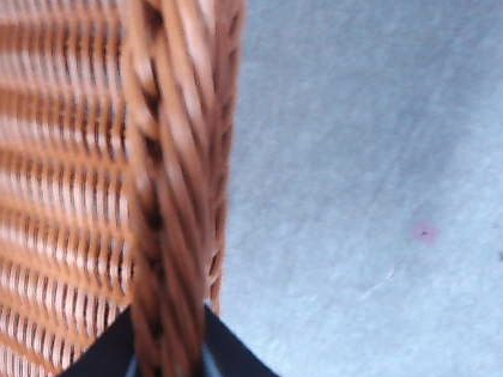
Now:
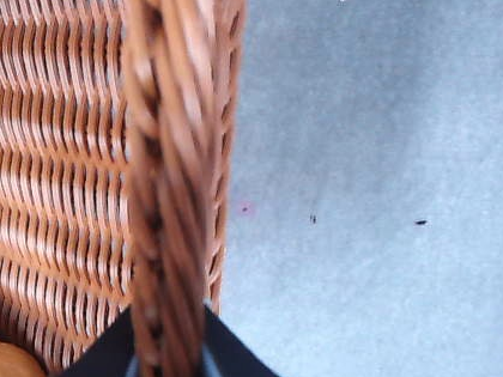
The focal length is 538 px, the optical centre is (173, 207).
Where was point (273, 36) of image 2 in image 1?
[500, 54]
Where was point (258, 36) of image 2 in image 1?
[482, 51]
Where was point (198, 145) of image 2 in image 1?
moved
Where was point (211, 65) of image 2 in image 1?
moved
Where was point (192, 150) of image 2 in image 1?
moved
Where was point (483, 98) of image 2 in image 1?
out of view
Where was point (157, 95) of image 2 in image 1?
moved
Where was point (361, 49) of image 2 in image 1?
out of view
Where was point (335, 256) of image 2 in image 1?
out of view
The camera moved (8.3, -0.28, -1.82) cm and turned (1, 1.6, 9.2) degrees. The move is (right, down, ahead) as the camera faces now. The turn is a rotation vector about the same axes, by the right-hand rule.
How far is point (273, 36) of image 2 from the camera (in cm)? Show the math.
In image 1: (500, 54)
Lens distortion: small
Corrected for the turn = (500, 54) rotated by (-1, -1.6, -9.2) degrees = (451, 18)
Disparity in x = 451 - 273 = 178 px
Pixels from centre = 451 - 173 = 278 px
Depth = (focal length * move right - pixels from centre * move ahead) / disparity = (538 * 8.3 - 278 * (-1.82)) / 178 = (4465.4 - (-505.96)) / 178 = 4971.36 / 178 = 27.9 cm
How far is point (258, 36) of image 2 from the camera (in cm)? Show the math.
In image 1: (482, 51)
Lens distortion: small
Corrected for the turn = (482, 51) rotated by (-1, -1.6, -9.2) degrees = (433, 18)
Disparity in x = 433 - 258 = 175 px
Pixels from centre = 433 - 173 = 260 px
Depth = (focal length * move right - pixels from centre * move ahead) / disparity = (538 * 8.3 - 260 * (-1.82)) / 175 = (4465.4 - (-473.2)) / 175 = 4938.6 / 175 = 28.2 cm
